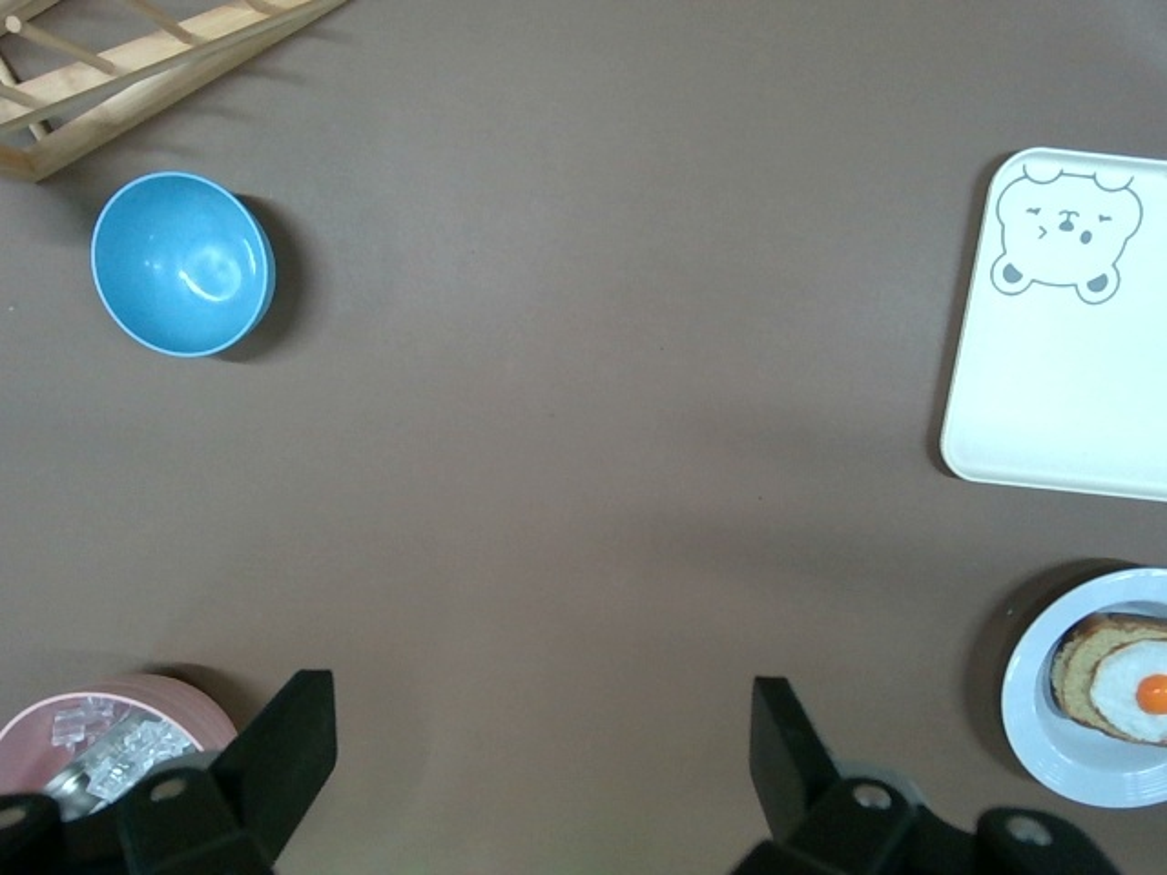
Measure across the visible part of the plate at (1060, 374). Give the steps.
True size ~ 26.6 cm
Edge pixels: (1051, 487), (1085, 153)
Size in the image = sqrt((1085 - 1051)**2 + (487 - 153)**2) = 336 px
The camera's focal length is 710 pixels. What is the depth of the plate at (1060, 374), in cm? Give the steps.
Distance = focal length * true size / size in the image = 710 * 26.6 / 336 = 56.2 cm
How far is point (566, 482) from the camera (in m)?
0.599
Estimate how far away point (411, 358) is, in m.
0.583
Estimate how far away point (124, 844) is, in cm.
9.6
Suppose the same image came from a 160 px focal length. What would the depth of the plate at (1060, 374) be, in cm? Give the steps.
Distance = focal length * true size / size in the image = 160 * 26.6 / 336 = 12.7 cm
